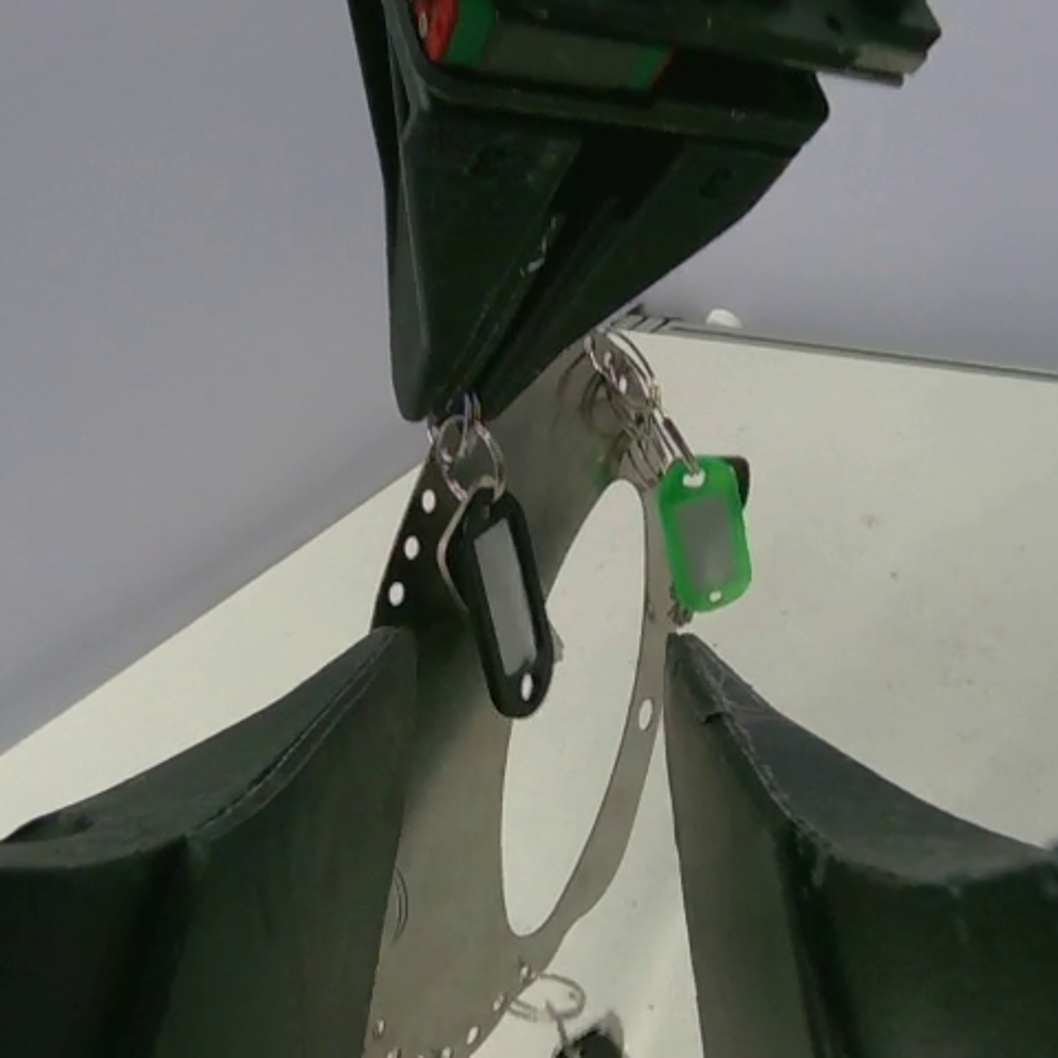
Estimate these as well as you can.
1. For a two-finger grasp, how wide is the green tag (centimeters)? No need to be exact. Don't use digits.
Two centimetres
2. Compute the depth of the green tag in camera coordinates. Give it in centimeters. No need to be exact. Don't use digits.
Twenty-two centimetres
